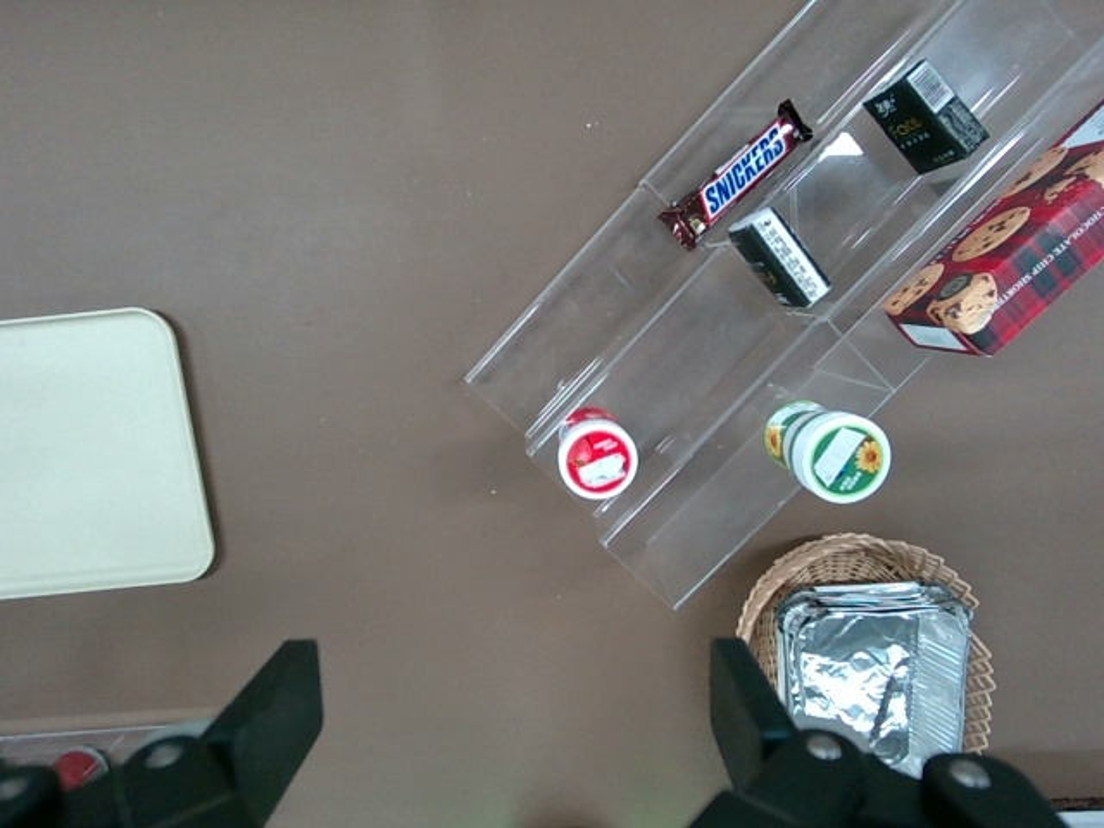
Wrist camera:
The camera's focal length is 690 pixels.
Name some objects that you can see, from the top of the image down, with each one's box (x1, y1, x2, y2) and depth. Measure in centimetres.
1. clear plastic tray: [467, 0, 1104, 607]; 62.0 cm
2. chocolate bar: [659, 100, 812, 250]; 49.7 cm
3. small black box: [728, 209, 831, 309]; 43.6 cm
4. white container with sunflower label: [764, 400, 892, 504]; 38.7 cm
5. white container with red label: [557, 407, 638, 500]; 43.5 cm
6. wicker basket: [737, 535, 995, 752]; 63.8 cm
7. silver foil package: [778, 581, 971, 776]; 61.3 cm

